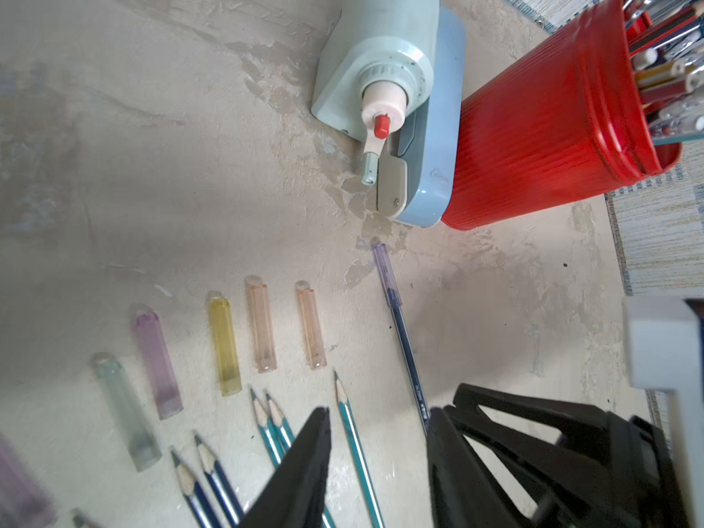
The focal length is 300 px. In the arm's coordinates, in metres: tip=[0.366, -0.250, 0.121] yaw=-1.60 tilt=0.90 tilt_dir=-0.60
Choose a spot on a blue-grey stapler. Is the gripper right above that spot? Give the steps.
Blue-grey stapler: at (420, 151)
Going straight down, the gripper lands at: (382, 423)
Gap right in the picture: about 0.063 m
Gap up in the picture: about 0.141 m
Picture right, in the arm's axes = (cos(yaw), sin(yaw)) = (cos(-1.60), sin(-1.60)) = (-0.029, -1.000)
Picture up, in the arm's axes = (-sin(yaw), cos(yaw)) = (1.000, -0.029)
Move = gap right * picture right + gap up * picture up = 0.063 * (-0.029, -1.000) + 0.141 * (1.000, -0.029) = (0.139, -0.067) m
Target = tip + move = (0.366, -0.250) + (0.139, -0.067) = (0.505, -0.317) m
Length of the move = sqrt(0.139^2 + (-0.067)^2) = 0.154 m
Lined up (within 0.02 m)? 0.154 >= 0.02, so no
